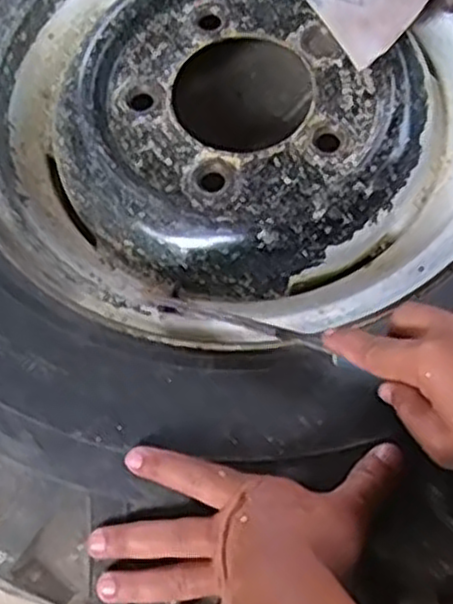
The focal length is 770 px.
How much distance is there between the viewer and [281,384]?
0.49 metres

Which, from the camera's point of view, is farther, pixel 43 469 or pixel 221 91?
pixel 221 91

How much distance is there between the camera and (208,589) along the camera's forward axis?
43.2cm

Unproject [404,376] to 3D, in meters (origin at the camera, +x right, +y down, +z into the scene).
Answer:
(0.094, 0.039, 0.403)

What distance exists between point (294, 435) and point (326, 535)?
0.09 m

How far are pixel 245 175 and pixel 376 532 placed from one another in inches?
11.10

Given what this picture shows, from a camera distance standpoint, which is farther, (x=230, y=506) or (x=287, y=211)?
(x=287, y=211)

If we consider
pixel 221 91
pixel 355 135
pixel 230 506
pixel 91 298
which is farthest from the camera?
pixel 221 91

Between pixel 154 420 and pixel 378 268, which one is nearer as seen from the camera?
pixel 154 420

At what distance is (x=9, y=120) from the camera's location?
0.65 meters

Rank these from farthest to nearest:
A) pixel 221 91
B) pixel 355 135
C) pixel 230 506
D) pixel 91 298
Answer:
pixel 221 91, pixel 355 135, pixel 91 298, pixel 230 506

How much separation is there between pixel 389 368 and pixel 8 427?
23.2 cm

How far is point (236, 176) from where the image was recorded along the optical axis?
23.46 inches

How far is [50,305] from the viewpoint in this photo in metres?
0.53

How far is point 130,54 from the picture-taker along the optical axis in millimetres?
644

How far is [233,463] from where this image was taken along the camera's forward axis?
0.46 m

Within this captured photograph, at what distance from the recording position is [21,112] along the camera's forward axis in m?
0.65

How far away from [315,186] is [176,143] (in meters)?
0.12

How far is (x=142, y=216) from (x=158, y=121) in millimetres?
93

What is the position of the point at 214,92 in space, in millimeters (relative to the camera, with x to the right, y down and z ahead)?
(-12, -220, 805)

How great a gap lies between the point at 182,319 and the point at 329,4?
30.3 centimetres

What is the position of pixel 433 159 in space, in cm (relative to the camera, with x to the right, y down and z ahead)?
(16.9, -11.6, 61.9)

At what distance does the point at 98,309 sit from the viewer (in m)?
0.54
